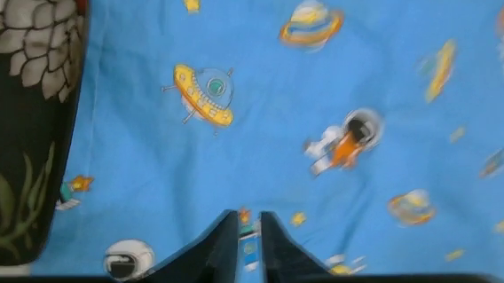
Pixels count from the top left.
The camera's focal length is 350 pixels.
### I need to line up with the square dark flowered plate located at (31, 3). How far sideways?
134 millimetres left

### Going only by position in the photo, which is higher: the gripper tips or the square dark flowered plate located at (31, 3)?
the square dark flowered plate located at (31, 3)

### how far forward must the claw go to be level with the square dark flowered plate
134 millimetres

